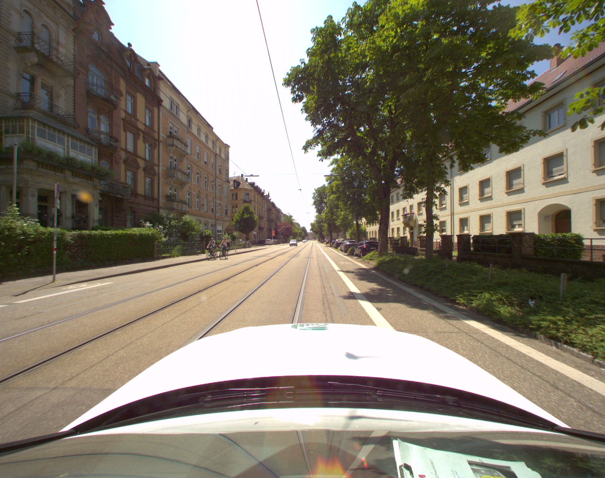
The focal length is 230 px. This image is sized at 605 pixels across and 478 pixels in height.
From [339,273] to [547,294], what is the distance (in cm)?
669

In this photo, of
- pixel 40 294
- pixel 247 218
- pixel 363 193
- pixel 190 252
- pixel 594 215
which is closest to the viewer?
pixel 40 294

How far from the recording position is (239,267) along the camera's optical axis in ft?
39.7

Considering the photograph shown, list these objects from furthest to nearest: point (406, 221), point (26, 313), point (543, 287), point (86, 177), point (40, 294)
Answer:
1. point (406, 221)
2. point (86, 177)
3. point (40, 294)
4. point (26, 313)
5. point (543, 287)

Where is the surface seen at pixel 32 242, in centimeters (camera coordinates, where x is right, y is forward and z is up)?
(-1130, 934, -18)

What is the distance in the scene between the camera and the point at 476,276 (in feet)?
19.0

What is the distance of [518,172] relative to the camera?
16.2m

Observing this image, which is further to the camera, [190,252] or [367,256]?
[190,252]

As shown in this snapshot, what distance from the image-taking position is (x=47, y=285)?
301 inches

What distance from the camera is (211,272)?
1065 cm

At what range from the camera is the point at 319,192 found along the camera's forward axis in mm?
53166

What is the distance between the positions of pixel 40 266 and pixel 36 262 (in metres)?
0.24

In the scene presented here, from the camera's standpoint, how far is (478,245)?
41.0 feet

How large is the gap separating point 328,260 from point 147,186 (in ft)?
71.5

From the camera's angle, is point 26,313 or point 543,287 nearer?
point 543,287

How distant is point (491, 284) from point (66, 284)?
41.9 feet

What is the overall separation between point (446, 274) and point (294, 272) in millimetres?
6084

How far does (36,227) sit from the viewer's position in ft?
30.8

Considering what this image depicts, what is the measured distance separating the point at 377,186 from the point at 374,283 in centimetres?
795

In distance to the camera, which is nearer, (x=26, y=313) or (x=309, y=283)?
(x=26, y=313)

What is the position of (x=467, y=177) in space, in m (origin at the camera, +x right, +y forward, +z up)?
(15.19, 21.37, 5.59)

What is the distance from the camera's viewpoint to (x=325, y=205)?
54144 mm

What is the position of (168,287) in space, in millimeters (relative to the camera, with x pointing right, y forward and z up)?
(-4397, 7209, -1574)
